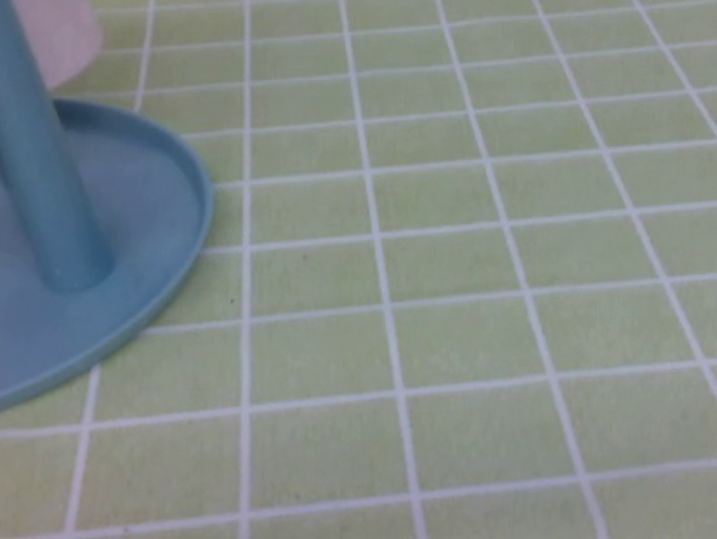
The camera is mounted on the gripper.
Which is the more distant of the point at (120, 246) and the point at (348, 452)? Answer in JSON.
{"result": "point at (120, 246)"}
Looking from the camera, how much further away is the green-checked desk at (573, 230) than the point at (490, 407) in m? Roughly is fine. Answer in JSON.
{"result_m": 0.07}
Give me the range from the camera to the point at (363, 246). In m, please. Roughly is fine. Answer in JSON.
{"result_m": 0.40}
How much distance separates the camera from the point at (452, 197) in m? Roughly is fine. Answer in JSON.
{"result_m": 0.42}
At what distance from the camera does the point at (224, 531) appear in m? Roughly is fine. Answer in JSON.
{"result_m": 0.31}
